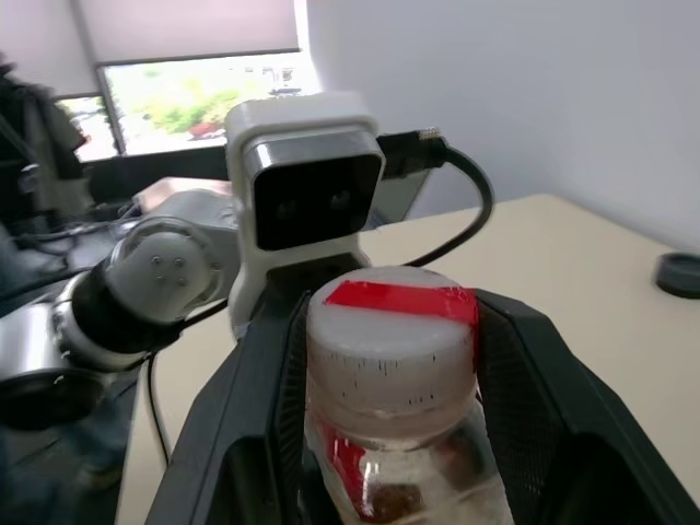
The real-world distance between point (369, 420) and the red strip located at (403, 299) is approximately 1.0 inches.
Relative to the camera, point (487, 336) sits at a depth of 3.4 inches.
The distance from the camera to point (33, 383) exceeds that to the red strip located at (403, 299) by 6.1 inches.
The range from the camera to point (422, 421) is 3.5 inches.
The estimated depth of point (43, 358) from the camera is 10.0 inches.
Relative to the camera, point (369, 420) sits at a depth of 3.5 inches.
Point (266, 261) lies at roughly 6.1 inches from the camera.
